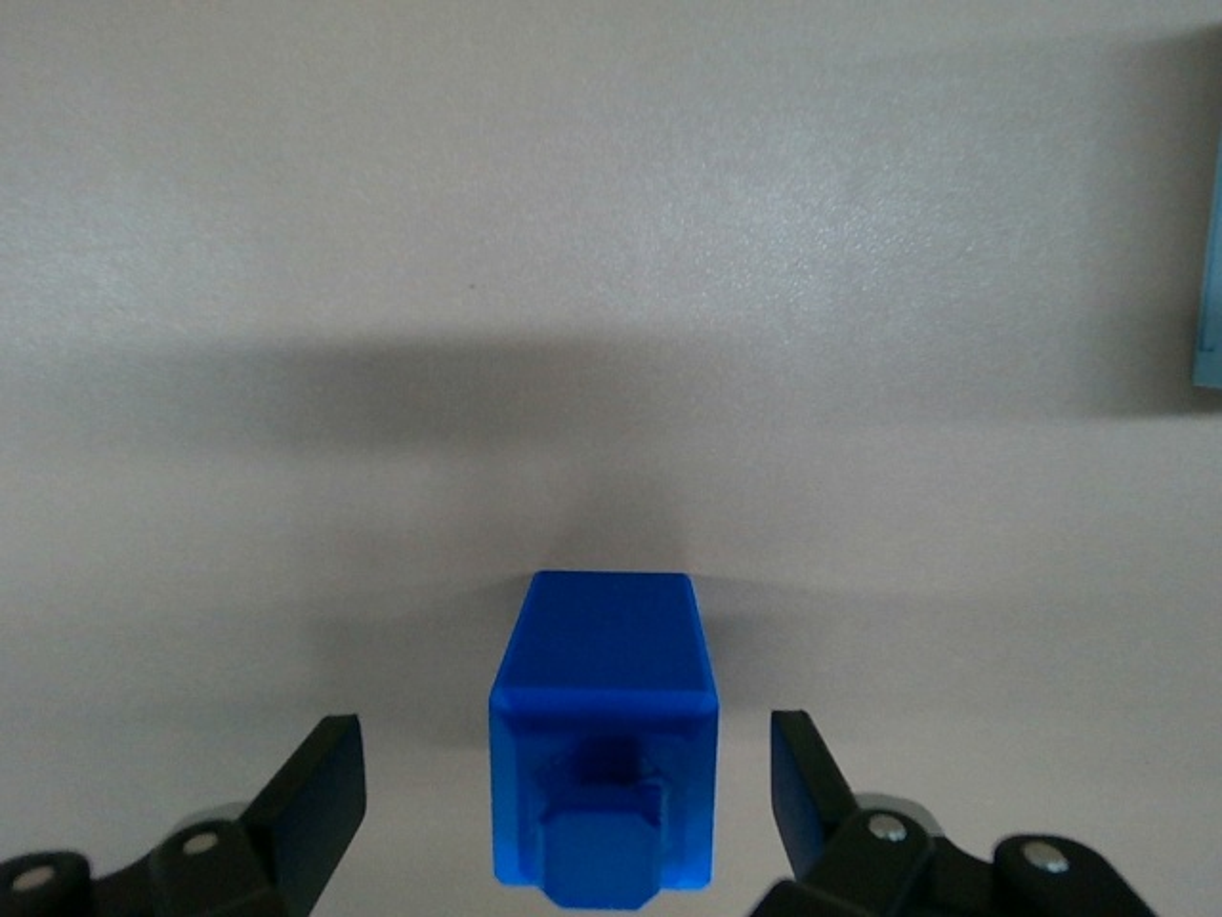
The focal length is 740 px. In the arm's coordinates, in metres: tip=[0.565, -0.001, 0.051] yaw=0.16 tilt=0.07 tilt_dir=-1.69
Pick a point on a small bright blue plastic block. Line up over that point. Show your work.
Small bright blue plastic block: pixel (604, 692)
Spot straight below the gripper: (573, 712)
Offset right in the picture ≈ 0.008 m
Offset up in the picture ≈ 0.009 m
Picture right, in the arm's axes = (cos(yaw), sin(yaw)) = (cos(0.16), sin(0.16)) = (0.987, 0.159)
Picture up, in the arm's axes = (-sin(yaw), cos(yaw)) = (-0.159, 0.987)
Move = offset right × picture right + offset up × picture up = 0.008 × (0.987, 0.159) + 0.009 × (-0.159, 0.987) = (0.006, 0.010) m
Goal = tip + move = (0.565, -0.001) + (0.006, 0.010) = (0.571, 0.009) m
Length of the move = √(0.006² + 0.010²) = 0.012 m
Already lined up (within 0.02 m)? 0.012 < 0.02, so yes
